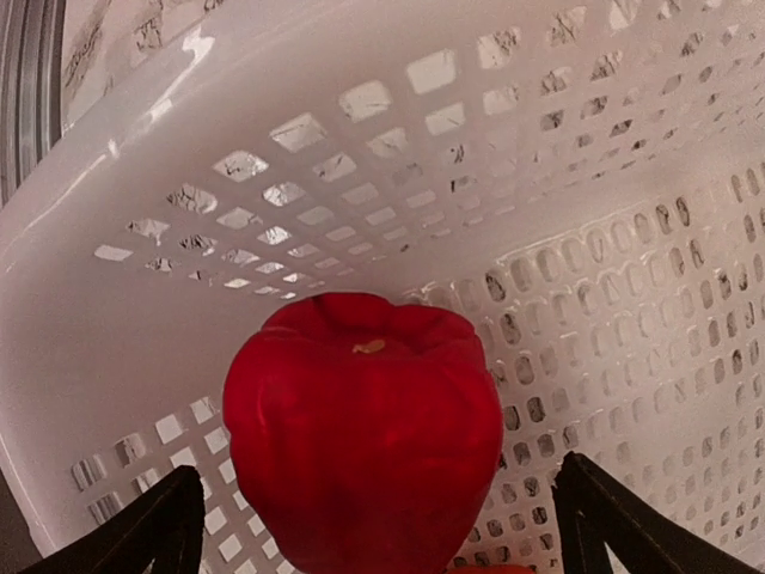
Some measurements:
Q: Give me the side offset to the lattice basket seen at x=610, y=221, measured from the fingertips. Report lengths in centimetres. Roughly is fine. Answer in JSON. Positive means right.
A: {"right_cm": 8}
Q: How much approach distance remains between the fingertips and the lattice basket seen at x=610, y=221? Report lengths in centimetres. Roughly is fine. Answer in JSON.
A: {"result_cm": 6}
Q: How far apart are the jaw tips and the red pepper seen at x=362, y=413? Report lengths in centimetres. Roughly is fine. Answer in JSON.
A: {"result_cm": 3}
